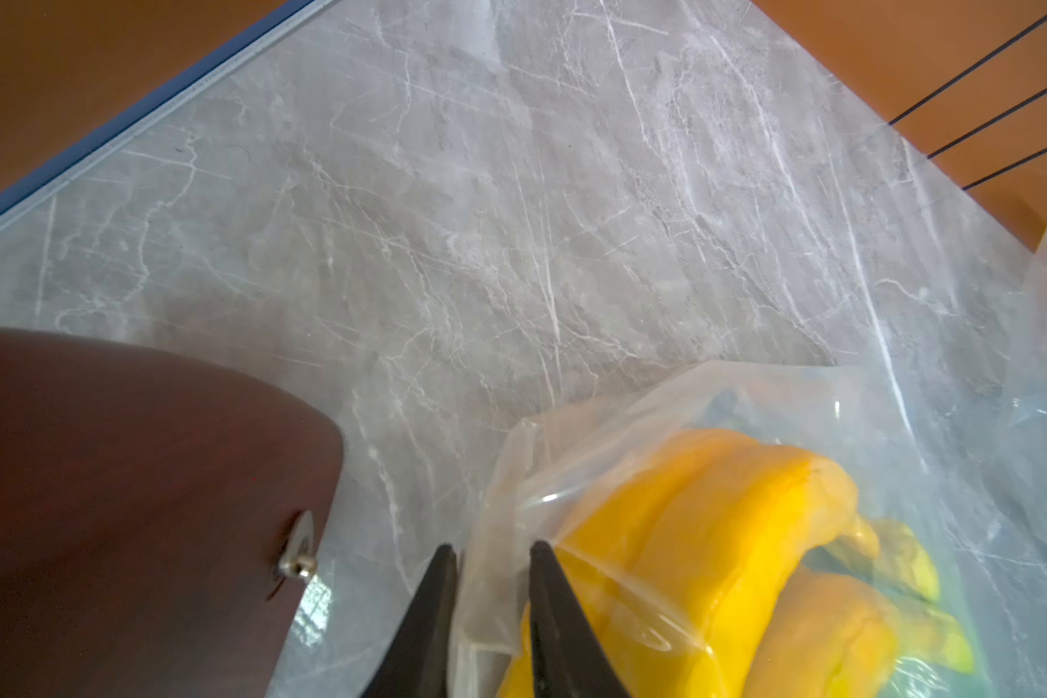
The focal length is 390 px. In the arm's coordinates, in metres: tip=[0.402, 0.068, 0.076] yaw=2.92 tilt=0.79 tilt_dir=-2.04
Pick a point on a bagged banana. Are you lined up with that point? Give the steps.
Bagged banana: pixel (684, 556)
Going straight down, the gripper lands at: (459, 527)
Gap right in the image: about 0.055 m
Gap up in the image: about -0.001 m
Image right, in the arm's axes = (cos(yaw), sin(yaw)) = (cos(2.92), sin(2.92)) = (-0.976, 0.220)
Image up, in the arm's axes = (-sin(yaw), cos(yaw)) = (-0.220, -0.976)
Move = gap right * image right + gap up * image up = 0.055 * (-0.976, 0.220) + (-0.001) * (-0.220, -0.976) = (-0.053, 0.013) m
New position = tip + move = (0.402, 0.068) + (-0.053, 0.013) = (0.349, 0.081) m
Length of the move = sqrt((-0.053)^2 + 0.013^2) = 0.055 m
Lined up (within 0.02 m)? 0.055 >= 0.02, so no
